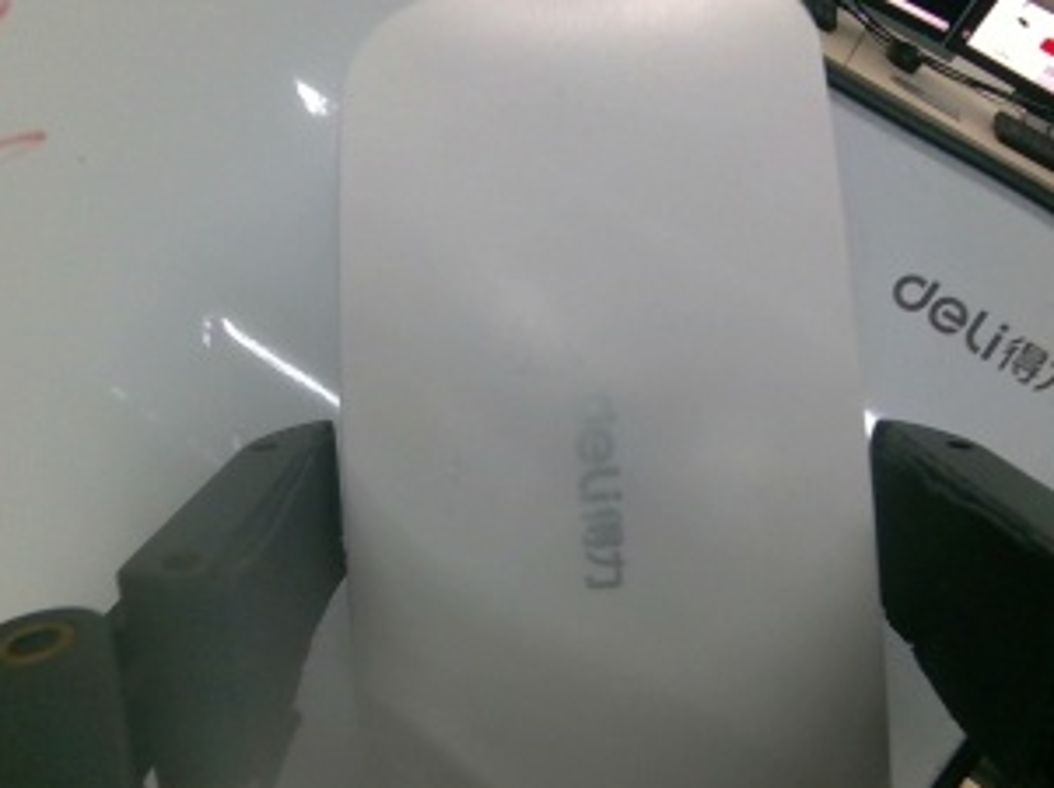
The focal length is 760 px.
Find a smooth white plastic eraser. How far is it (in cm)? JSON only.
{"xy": [614, 614], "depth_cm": 8.1}
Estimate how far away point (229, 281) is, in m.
0.13
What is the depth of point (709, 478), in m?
0.08
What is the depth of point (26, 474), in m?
0.13
